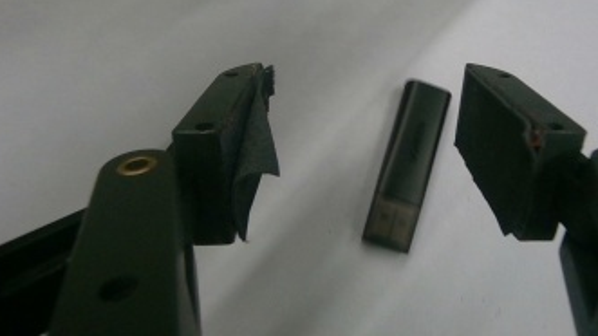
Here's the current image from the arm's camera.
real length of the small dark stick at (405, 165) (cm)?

That's around 6.0 cm.

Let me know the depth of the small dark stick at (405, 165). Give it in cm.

I'd estimate 13.8 cm.

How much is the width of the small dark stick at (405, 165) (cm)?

Around 1.7 cm across.

